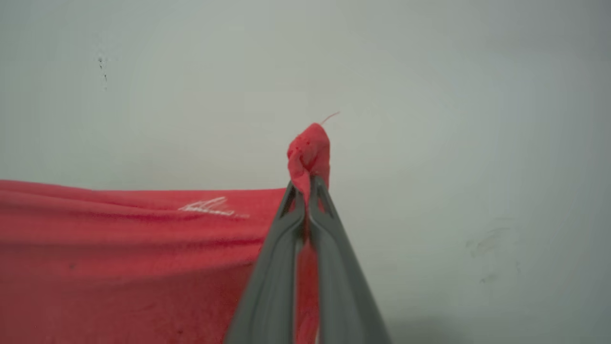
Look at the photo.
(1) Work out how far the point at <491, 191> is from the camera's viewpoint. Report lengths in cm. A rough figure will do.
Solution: 40 centimeters.
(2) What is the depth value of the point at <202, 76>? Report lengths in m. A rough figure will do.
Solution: 0.38 meters.
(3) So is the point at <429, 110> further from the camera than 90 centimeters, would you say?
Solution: No.
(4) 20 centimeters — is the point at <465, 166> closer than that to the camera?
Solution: No.
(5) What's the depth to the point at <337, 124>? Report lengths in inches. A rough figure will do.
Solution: 15 inches.
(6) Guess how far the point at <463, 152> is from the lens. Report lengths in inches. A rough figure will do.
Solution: 15 inches.
